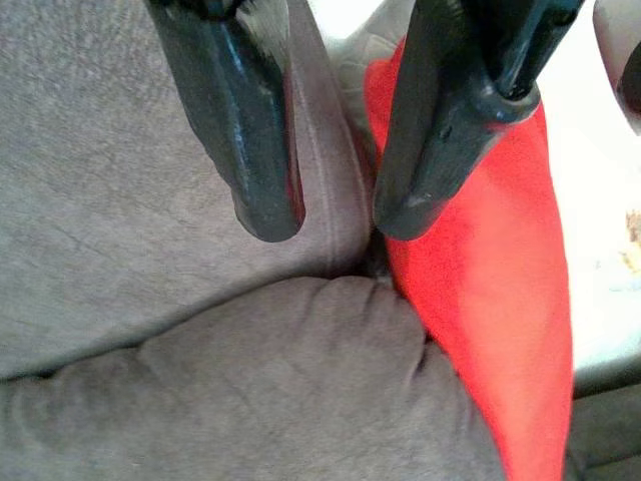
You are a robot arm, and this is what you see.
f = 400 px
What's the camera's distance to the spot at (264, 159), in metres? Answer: 0.06 metres.
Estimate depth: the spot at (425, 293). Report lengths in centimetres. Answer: 20 centimetres.
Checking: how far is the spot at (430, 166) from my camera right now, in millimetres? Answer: 68 millimetres.
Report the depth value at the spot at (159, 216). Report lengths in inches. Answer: 8 inches.
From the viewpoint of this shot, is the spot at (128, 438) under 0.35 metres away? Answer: Yes.
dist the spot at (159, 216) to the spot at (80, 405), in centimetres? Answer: 10 centimetres.
